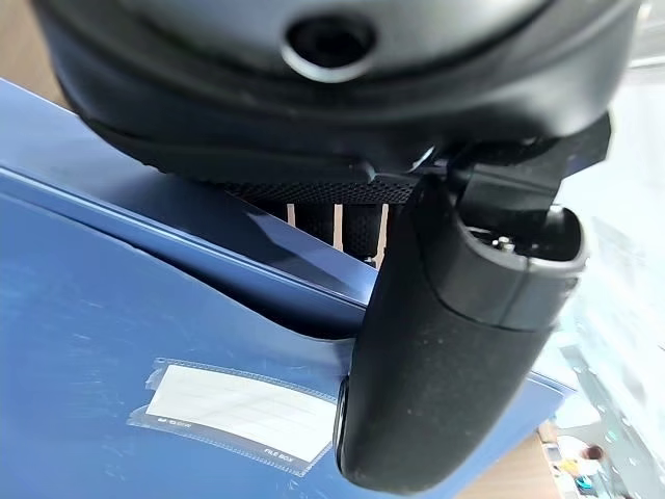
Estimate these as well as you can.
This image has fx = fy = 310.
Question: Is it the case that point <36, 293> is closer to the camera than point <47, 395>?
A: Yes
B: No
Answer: A: Yes

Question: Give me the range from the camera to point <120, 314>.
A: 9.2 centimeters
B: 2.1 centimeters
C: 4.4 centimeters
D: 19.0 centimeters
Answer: A: 9.2 centimeters

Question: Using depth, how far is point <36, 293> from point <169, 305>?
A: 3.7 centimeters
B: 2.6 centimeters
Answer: A: 3.7 centimeters

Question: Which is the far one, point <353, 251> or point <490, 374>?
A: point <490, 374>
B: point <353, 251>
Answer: B: point <353, 251>

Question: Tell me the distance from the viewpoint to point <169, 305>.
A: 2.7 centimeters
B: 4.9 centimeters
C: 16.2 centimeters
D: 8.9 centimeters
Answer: D: 8.9 centimeters

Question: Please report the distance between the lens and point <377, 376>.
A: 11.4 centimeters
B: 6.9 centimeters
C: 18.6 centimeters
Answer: B: 6.9 centimeters

